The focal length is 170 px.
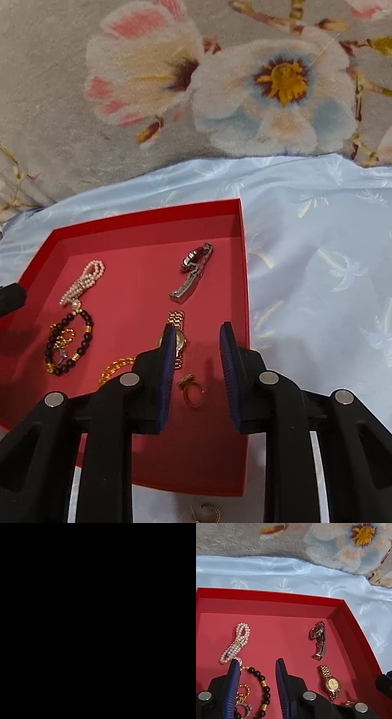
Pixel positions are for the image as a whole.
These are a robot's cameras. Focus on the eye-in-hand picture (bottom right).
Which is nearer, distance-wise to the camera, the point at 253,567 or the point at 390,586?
the point at 253,567

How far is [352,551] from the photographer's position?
14.48 inches

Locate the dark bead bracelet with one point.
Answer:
(261, 697)

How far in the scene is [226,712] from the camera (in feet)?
0.22

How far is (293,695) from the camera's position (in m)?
0.08

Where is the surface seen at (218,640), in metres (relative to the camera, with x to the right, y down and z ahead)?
(-0.100, 0.027, 0.213)

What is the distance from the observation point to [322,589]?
12.91 inches

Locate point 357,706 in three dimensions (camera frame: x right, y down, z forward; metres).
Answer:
(0.033, 0.041, 0.074)

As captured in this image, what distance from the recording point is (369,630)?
323 millimetres

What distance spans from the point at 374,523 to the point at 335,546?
0.359 ft

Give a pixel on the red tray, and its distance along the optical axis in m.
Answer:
(274, 598), 0.253 m

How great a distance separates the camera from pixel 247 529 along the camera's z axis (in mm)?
290

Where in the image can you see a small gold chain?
(243,693)

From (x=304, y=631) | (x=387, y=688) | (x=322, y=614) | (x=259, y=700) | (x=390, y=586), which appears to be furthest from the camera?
(x=390, y=586)

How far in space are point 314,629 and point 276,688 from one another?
0.390ft

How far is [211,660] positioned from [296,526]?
0.28m

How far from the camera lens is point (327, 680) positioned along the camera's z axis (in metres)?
0.21

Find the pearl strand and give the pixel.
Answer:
(236, 643)

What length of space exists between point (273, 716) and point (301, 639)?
0.12 metres

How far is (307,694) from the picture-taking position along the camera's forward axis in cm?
8.1

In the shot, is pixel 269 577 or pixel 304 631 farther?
pixel 269 577
